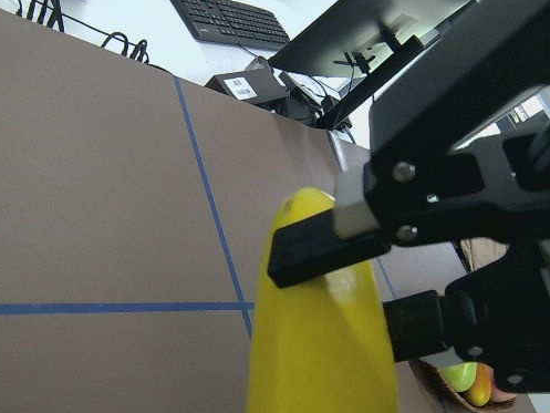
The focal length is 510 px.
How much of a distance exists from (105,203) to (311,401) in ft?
1.606

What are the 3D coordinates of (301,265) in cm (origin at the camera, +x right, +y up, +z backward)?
(0.9, -1.9, -16.5)

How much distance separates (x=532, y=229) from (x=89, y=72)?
0.659 metres

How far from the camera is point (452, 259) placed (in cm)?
125.3

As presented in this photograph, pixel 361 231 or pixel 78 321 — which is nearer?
pixel 361 231

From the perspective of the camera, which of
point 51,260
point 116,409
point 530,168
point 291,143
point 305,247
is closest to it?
point 530,168

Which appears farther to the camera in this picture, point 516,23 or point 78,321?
point 78,321

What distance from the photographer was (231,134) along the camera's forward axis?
85.4 cm

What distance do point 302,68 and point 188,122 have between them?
413 millimetres

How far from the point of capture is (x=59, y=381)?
17.23 inches

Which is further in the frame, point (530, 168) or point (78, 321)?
point (78, 321)

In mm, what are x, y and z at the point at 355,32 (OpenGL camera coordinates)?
(165, 356, -1081)

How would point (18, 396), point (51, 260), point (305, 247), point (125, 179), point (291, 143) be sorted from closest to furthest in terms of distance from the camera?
point (305, 247), point (18, 396), point (51, 260), point (125, 179), point (291, 143)

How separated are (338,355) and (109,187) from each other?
1.628 feet

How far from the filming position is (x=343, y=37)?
1.069m

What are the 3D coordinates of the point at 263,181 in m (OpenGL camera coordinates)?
(-0.018, 0.042, -0.847)

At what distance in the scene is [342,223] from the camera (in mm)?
156

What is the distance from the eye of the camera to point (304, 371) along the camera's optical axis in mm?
151

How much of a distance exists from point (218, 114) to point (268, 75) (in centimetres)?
34.6

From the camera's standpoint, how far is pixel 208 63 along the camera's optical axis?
1.140 m

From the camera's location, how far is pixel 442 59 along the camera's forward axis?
13.1 cm

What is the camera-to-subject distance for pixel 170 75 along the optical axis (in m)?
0.818

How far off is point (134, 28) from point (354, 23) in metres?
0.433
